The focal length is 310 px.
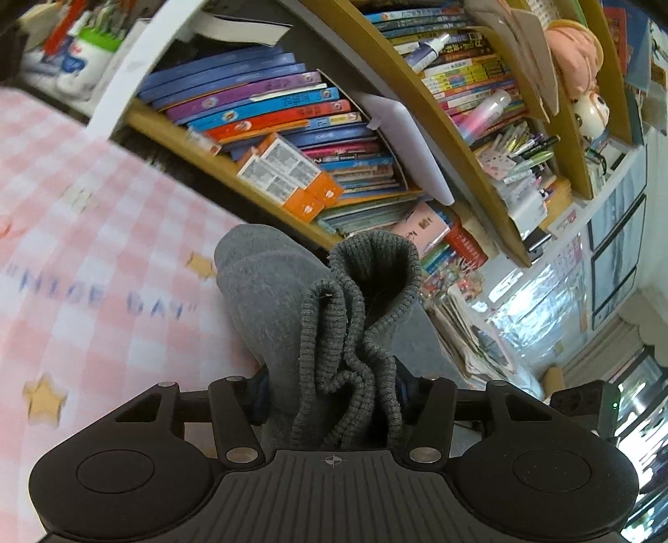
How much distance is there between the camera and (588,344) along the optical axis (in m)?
2.65

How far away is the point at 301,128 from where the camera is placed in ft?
1.47

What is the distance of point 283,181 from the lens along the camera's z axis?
17.27 inches

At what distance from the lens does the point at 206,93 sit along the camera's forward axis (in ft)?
1.19

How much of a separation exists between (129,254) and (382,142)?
1.437 ft

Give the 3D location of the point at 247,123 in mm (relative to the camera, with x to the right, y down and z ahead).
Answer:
(-132, -249, 414)

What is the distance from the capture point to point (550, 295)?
153.3cm

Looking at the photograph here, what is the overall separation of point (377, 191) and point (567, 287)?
5.606ft

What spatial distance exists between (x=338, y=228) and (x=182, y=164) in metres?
0.30

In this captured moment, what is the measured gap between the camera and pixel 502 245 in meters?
0.77

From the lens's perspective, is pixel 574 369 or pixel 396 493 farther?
pixel 574 369

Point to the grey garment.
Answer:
(267,300)

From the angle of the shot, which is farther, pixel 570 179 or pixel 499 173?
pixel 570 179

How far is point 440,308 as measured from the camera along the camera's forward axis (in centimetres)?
69.0

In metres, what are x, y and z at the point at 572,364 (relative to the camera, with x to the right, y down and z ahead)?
(2.765, 0.890, 2.778)

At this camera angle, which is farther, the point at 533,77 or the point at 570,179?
the point at 570,179

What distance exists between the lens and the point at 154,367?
17.0cm
